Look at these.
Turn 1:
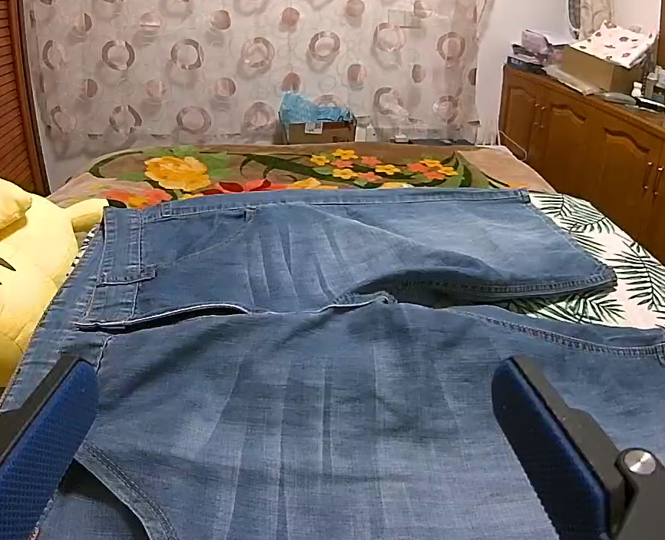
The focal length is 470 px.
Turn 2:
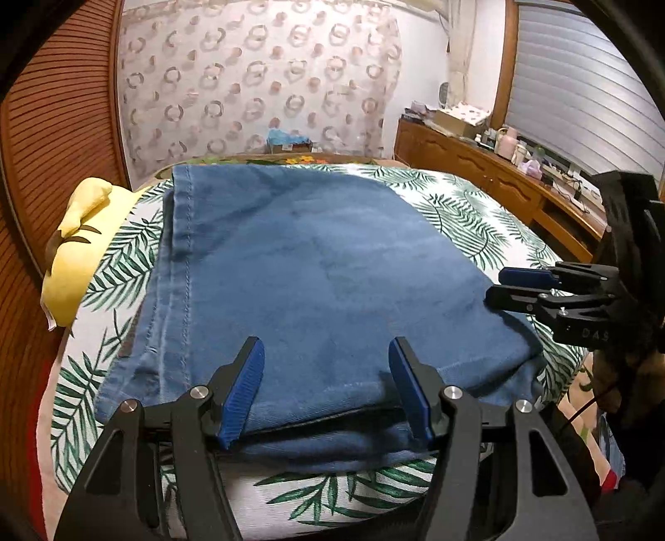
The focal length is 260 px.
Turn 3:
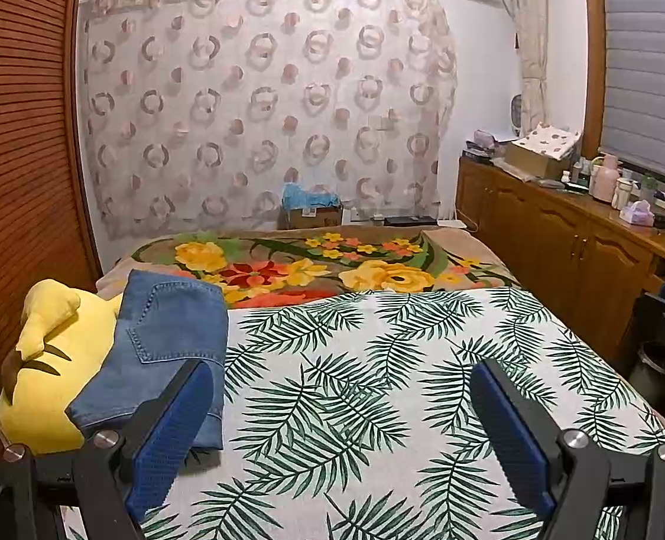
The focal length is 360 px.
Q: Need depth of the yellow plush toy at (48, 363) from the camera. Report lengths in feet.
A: 1.5 ft
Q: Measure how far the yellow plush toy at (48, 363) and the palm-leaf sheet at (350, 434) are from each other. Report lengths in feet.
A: 1.7 ft
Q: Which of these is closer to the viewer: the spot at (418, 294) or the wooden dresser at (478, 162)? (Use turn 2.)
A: the spot at (418, 294)
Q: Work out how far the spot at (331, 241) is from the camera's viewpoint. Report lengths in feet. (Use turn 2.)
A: 0.6 ft
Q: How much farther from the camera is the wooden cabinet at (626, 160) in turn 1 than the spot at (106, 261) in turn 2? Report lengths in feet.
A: 4.2 ft
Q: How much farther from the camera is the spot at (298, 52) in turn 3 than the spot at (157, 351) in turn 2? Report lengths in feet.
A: 5.5 ft
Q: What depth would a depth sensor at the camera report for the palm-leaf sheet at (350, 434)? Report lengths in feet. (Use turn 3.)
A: 1.1 ft
